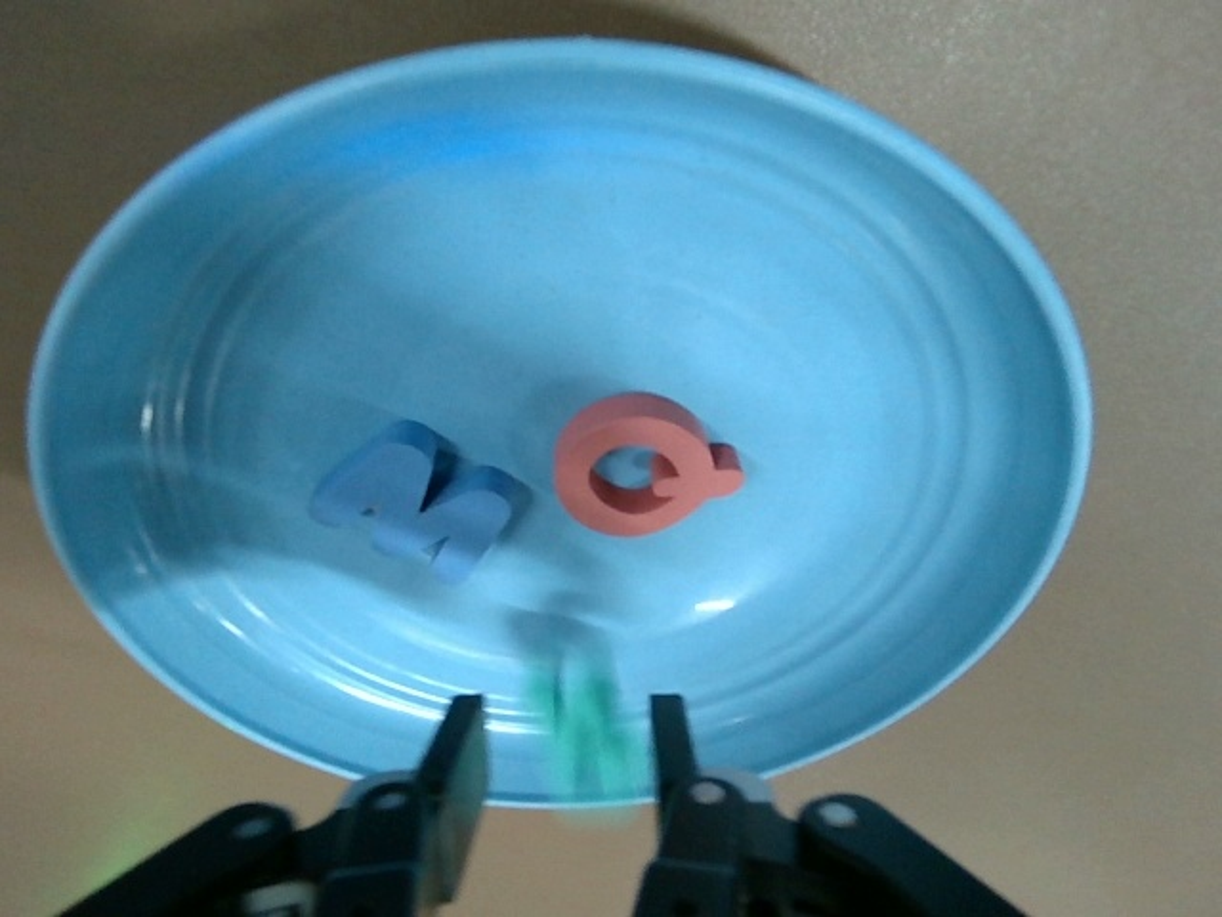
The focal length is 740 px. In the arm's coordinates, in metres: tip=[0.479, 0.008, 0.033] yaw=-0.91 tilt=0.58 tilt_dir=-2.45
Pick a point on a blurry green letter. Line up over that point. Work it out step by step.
Blurry green letter: at (579, 717)
Spot straight below the gripper: (568, 635)
Error right in the image: about 0.001 m
Error up in the image: about -0.025 m
Image right, in the arm's axes = (cos(yaw), sin(yaw)) = (cos(-0.91), sin(-0.91)) = (0.614, -0.790)
Image up, in the arm's axes = (-sin(yaw), cos(yaw)) = (0.790, 0.614)
Move = error right * image right + error up * image up = 0.001 * (0.614, -0.790) + (-0.025) * (0.790, 0.614) = (-0.019, -0.016) m
Target = tip + move = (0.479, 0.008) + (-0.019, -0.016) = (0.460, -0.008) m
Distance to move = sqrt((-0.019)^2 + (-0.016)^2) = 0.025 m
Lined up already (within 0.02 m)? 0.025 >= 0.02, so no
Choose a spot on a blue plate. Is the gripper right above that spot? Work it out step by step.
Blue plate: at (917, 249)
Spot straight below the gripper: (568, 635)
Error right in the image: about 0.059 m
Error up in the image: about 0.102 m
Image right, in the arm's axes = (cos(yaw), sin(yaw)) = (cos(-0.91), sin(-0.91)) = (0.614, -0.790)
Image up, in the arm's axes = (-sin(yaw), cos(yaw)) = (0.790, 0.614)
Move = error right * image right + error up * image up = 0.059 * (0.614, -0.790) + 0.102 * (0.790, 0.614) = (0.117, 0.016) m
Target = tip + move = (0.479, 0.008) + (0.117, 0.016) = (0.596, 0.024) m
Distance to move = sqrt(0.117^2 + 0.016^2) = 0.118 m
Lined up (within 0.02 m)? 0.118 >= 0.02, so no
